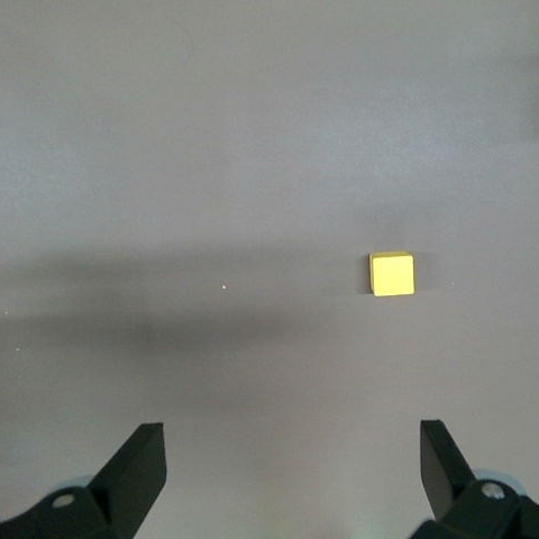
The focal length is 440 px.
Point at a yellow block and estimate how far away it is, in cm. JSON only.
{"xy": [390, 268], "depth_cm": 54.3}
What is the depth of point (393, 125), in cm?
55.5
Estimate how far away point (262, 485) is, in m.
0.65
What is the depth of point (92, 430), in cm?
64.1
